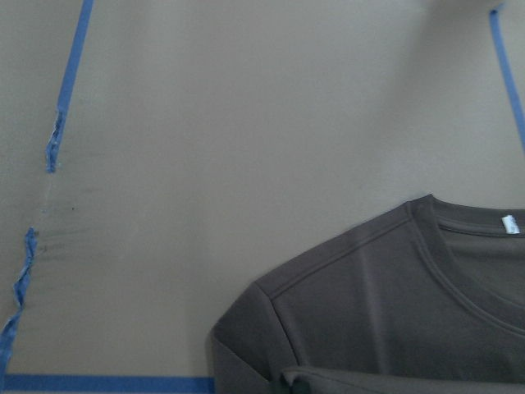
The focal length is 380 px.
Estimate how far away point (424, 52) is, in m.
0.362
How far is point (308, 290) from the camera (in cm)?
27.3
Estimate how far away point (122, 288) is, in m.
0.268
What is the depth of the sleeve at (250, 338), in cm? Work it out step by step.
Real size: about 5.0 cm
Opposite edges: (212, 342), (286, 336)
Size in pixels = sqrt((286 - 212)^2 + (342 - 336)^2) = 74 px
Distance = focal length * real size / size in pixels = 380 * 5.0 / 74 = 25.7 cm
